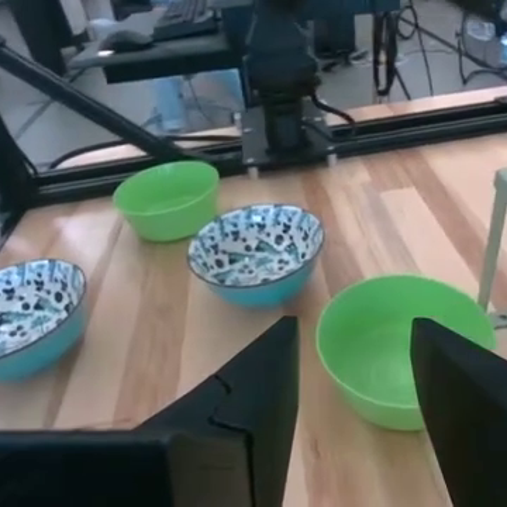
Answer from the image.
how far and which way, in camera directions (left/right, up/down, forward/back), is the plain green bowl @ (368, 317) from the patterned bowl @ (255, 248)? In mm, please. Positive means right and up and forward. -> [99, -56, -88]
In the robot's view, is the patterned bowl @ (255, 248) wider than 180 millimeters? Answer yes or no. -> no
